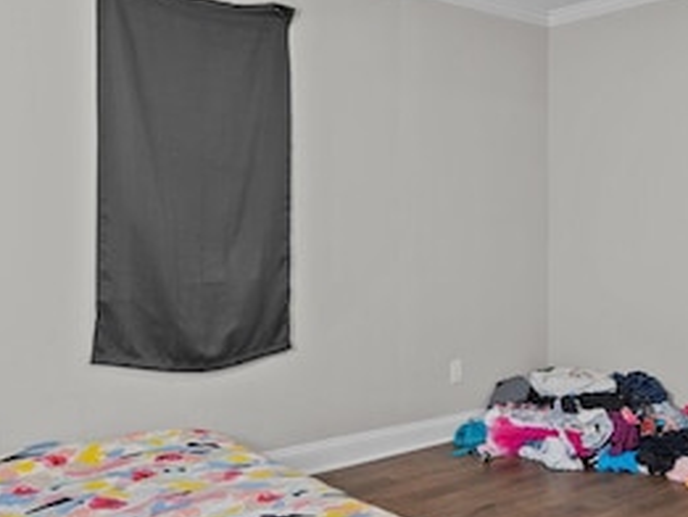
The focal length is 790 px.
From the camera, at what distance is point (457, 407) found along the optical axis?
4482 mm

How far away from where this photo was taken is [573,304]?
4.80 m

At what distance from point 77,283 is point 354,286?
1408mm

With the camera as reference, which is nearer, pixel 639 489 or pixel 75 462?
pixel 75 462

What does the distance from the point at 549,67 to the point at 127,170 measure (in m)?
2.83

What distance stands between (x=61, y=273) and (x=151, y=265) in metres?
0.37

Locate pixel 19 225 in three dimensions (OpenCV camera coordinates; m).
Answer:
(-1.25, -0.13, 3.03)

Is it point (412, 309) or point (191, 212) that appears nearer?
point (191, 212)

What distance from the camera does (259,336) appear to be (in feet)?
12.0

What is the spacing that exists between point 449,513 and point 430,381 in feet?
3.51

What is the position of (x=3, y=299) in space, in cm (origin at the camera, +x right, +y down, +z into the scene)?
(-130, 15, 300)

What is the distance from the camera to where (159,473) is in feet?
9.18

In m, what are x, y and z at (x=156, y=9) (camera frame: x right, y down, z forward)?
(-0.79, -1.06, 3.27)

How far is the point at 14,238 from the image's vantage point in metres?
3.02

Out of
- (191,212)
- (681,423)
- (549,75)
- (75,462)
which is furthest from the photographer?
(549,75)

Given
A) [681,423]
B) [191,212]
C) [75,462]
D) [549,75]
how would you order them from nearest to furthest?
[75,462] → [191,212] → [681,423] → [549,75]

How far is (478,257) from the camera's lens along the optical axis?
4.54 m

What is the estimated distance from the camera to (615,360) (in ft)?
15.1

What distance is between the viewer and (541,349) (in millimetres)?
4890

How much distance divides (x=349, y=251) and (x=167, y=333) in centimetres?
105

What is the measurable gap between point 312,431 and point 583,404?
1.45 m

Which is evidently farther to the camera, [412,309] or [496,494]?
[412,309]

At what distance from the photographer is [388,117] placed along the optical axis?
13.5 ft
